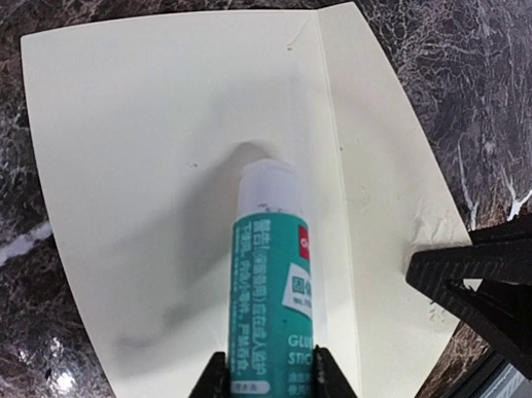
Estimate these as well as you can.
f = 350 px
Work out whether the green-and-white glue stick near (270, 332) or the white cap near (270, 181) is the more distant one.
white cap
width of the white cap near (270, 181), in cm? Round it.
2
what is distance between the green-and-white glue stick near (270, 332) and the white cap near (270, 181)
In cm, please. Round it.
4
